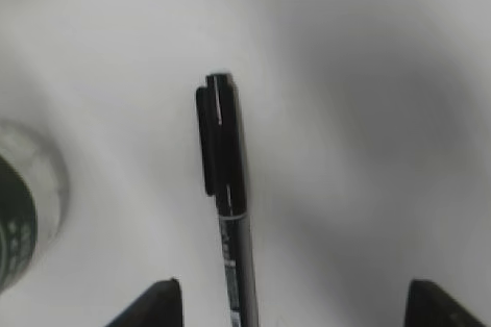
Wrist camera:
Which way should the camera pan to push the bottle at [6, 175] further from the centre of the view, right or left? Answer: Right.
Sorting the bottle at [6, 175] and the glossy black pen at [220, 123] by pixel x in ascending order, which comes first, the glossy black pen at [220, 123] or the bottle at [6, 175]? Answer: The bottle.
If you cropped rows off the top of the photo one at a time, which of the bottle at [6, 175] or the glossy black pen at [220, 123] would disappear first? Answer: The glossy black pen.
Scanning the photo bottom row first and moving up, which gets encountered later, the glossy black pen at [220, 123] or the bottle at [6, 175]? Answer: The glossy black pen.
